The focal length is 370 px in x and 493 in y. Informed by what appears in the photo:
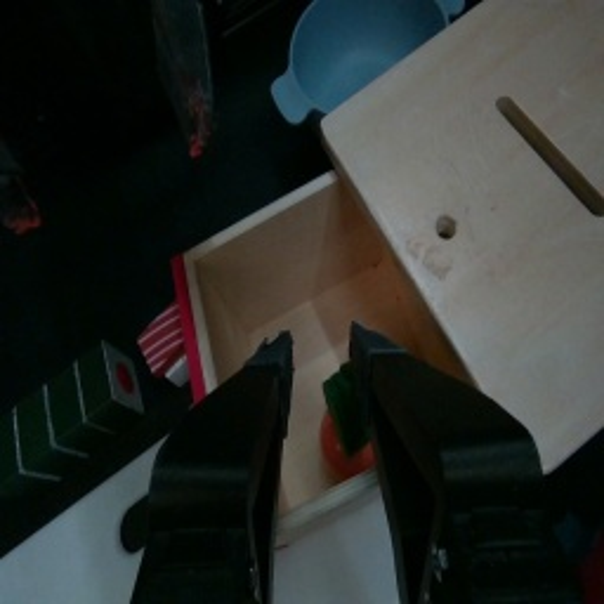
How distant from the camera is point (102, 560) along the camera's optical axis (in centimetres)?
23.9

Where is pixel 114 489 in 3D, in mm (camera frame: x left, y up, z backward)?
(131, -98, -254)

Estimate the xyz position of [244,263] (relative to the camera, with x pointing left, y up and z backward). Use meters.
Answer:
(0.033, 0.015, -0.205)

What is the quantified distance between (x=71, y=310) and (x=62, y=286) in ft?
0.080

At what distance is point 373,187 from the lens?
0.544ft

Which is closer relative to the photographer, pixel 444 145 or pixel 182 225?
pixel 444 145

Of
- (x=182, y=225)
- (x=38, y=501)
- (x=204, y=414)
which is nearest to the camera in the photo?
(x=204, y=414)

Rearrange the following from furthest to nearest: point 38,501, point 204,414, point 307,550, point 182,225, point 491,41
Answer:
point 182,225 > point 38,501 > point 307,550 > point 491,41 > point 204,414

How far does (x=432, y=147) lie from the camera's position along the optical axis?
0.167 m

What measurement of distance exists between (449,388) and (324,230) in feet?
0.423

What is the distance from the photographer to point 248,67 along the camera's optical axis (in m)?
0.381

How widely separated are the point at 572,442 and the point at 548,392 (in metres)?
0.014

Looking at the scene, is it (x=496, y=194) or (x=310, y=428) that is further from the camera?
(x=310, y=428)

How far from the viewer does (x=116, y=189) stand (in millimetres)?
354

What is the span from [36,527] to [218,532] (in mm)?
263

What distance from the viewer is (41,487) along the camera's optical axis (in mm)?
254

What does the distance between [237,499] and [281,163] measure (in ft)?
0.928

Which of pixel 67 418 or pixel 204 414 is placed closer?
pixel 204 414

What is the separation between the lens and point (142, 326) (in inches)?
11.62

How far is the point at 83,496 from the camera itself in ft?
0.840

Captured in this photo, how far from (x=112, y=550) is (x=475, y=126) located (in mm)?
283

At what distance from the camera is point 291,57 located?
11.01 inches

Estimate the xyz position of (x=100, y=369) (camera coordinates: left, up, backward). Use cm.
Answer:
(13.6, -3.5, -24.6)
